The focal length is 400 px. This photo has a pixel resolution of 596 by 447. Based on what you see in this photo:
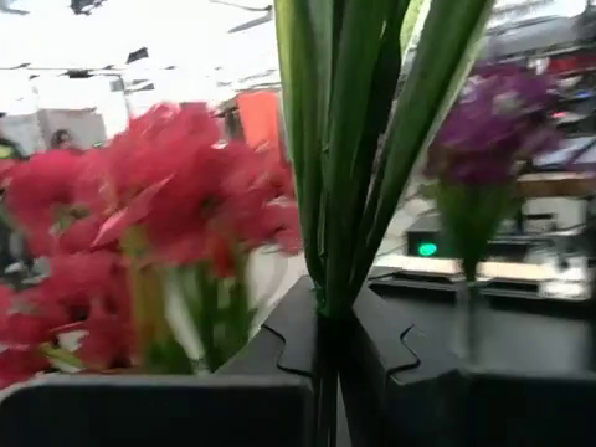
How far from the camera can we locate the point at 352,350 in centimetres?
7.8

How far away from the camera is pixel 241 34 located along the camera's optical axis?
15.983ft

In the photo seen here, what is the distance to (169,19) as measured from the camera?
437.0cm

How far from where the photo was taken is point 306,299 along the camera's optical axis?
87mm

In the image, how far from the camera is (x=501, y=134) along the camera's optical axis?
1.112ft

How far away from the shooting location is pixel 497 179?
344 mm

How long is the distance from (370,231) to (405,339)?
2.2cm

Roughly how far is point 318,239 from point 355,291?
0.045ft

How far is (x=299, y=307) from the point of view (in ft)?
0.272

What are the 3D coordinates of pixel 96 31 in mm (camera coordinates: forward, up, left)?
(3960, 1915, 2017)

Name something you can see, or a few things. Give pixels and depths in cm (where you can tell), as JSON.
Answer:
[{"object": "green stems", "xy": [353, 137], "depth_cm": 7.5}, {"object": "red blooms", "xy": [145, 212]}]

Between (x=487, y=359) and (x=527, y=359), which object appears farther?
(x=527, y=359)

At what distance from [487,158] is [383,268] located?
1.601 feet

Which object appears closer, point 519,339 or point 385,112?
point 385,112

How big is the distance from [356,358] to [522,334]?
575 millimetres

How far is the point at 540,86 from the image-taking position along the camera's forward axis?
1.109ft

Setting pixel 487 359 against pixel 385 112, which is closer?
pixel 385 112

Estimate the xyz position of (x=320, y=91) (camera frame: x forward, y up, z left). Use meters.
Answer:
(0.077, 0.025, -0.004)
